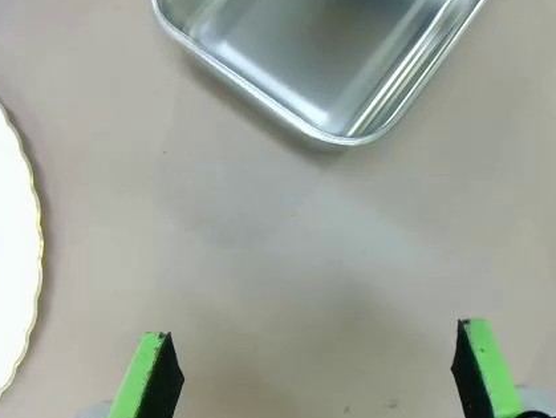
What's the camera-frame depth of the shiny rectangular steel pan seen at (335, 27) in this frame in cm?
Approx. 25.4 cm
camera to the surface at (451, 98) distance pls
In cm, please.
Approx. 25.7 cm
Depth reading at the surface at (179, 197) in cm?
Approx. 24.3 cm
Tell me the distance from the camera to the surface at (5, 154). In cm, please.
Approx. 22.6 cm
